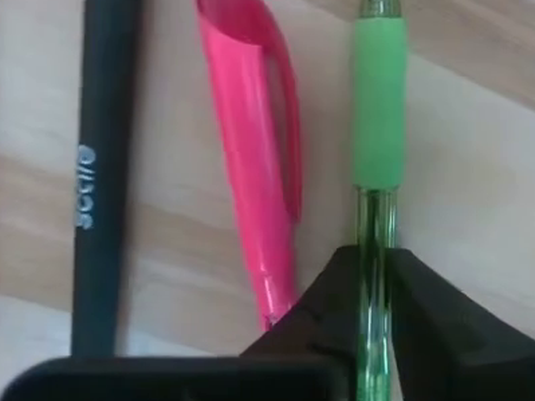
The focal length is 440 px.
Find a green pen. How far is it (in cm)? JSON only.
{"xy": [381, 28], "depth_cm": 8.6}
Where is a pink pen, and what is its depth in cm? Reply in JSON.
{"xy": [243, 39], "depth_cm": 8.1}
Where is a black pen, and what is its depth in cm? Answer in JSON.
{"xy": [103, 221], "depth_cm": 9.3}
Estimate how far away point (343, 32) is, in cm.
9.0
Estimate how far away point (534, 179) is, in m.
0.106
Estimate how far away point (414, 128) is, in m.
0.099
